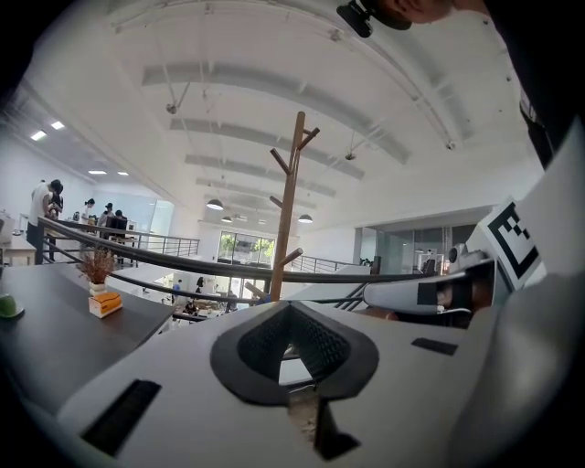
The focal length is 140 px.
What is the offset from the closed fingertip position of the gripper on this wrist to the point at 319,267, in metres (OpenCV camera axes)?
(1.302, 1.423, 5.640)

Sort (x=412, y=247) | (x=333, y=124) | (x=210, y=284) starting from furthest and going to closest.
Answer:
1. (x=210, y=284)
2. (x=412, y=247)
3. (x=333, y=124)

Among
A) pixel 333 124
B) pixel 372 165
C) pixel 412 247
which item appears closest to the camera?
pixel 333 124

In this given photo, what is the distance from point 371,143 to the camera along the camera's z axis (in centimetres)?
237.0

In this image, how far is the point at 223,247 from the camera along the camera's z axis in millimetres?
6513

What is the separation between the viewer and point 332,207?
5.340m

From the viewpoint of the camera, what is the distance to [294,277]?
1000 mm

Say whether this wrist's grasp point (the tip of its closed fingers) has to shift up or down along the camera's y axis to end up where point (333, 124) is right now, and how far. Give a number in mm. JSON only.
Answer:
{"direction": "up", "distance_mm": 2174}

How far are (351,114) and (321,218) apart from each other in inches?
167.61

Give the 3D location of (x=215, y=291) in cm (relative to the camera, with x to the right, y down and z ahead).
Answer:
(-384.1, 303.4, 638.6)

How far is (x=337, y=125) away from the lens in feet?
7.192

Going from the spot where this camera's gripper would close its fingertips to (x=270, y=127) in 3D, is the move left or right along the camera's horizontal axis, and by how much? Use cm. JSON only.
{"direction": "left", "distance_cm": 43.3}

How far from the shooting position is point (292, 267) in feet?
23.836

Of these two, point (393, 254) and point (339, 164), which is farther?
point (393, 254)

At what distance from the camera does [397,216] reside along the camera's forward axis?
287.0cm

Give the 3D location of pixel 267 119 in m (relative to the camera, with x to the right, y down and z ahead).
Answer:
(-0.456, -2.413, 2.408)

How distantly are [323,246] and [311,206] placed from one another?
182.0cm

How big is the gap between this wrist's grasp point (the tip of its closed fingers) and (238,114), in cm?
353.4

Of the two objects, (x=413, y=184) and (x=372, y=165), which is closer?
(x=413, y=184)

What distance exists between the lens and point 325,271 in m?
5.354

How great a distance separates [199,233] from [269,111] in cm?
606.3

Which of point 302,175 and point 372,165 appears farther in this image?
point 302,175

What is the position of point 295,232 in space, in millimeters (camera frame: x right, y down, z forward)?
(356, -26, 7284)

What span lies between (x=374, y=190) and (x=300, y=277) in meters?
3.902

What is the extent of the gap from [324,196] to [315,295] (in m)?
3.787

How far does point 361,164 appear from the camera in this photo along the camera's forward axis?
10.785 feet

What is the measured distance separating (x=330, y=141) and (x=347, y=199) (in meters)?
2.338
